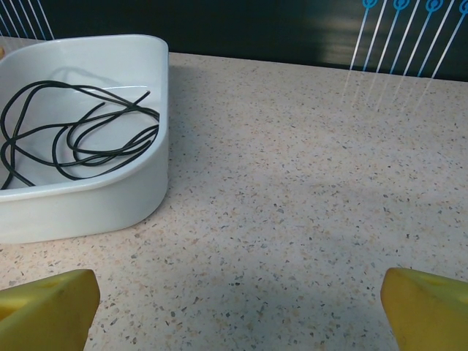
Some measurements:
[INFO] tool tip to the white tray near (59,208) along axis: 3 inches
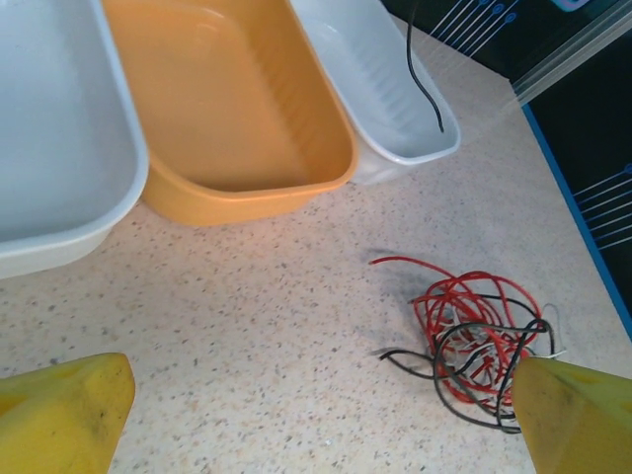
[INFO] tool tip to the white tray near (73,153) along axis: 7 inches
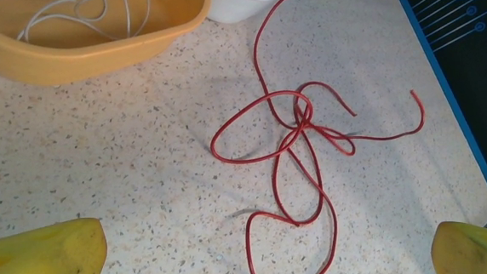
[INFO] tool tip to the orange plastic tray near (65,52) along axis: 4 inches
